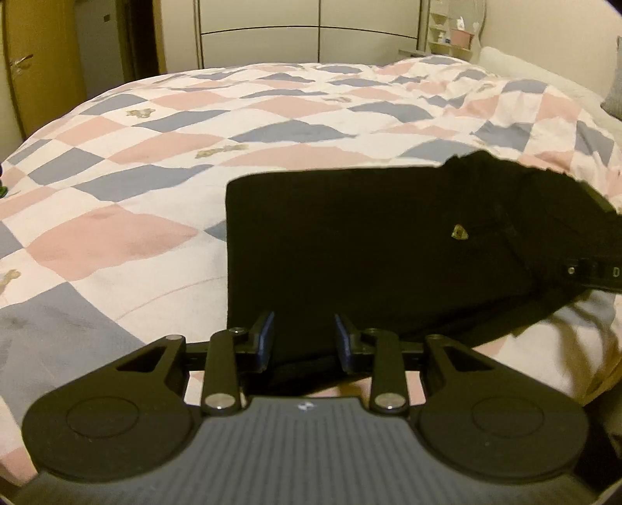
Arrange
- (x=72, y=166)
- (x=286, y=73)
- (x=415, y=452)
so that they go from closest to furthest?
1. (x=415, y=452)
2. (x=72, y=166)
3. (x=286, y=73)

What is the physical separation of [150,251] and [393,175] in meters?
0.23

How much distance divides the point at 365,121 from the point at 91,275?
517 mm

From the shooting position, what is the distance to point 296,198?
23.0cm

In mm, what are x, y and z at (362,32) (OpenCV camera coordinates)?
(442, -1696, 1783)

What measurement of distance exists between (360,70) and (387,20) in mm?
1414

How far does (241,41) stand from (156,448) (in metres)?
2.33

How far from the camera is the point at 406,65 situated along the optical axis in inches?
38.96

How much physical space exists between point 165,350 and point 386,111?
63.7cm

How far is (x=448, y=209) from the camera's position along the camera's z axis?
0.23 meters

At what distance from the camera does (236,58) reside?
179.0 centimetres

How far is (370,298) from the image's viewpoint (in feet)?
0.58

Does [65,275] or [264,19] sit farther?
[264,19]

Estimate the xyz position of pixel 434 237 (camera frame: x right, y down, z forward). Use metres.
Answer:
(0.101, -0.008, 0.213)

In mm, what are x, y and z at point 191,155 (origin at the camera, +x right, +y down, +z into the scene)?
(-172, -137, 392)

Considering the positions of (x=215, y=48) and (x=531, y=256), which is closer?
(x=531, y=256)

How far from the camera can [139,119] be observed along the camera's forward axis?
1.738ft

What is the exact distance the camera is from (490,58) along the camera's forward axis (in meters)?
1.10

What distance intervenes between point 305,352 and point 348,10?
7.919 feet

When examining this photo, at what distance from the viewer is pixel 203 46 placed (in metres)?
1.66

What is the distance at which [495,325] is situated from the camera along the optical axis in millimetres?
171

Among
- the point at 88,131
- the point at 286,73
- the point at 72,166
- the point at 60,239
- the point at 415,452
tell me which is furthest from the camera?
the point at 286,73

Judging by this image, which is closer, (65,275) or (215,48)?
(65,275)
